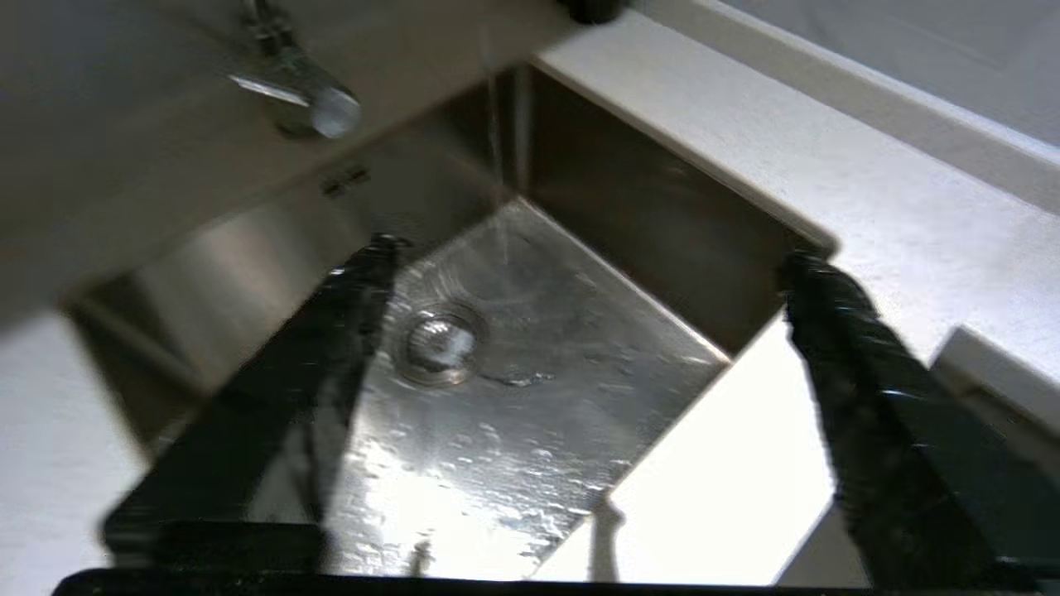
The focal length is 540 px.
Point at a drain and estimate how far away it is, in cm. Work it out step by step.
Location: (443, 334)
Opposite edges: (402, 331), (476, 355)
Size in pixels = sqrt((476 - 402)**2 + (355 - 331)**2) = 78 px
Physical size ~ 9.3 cm
Distance from the camera = focal length * physical size / size in pixels = 540 * 9.3 / 78 = 64.4 cm
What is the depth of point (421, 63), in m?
0.58
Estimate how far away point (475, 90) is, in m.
0.58
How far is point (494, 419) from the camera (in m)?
0.59
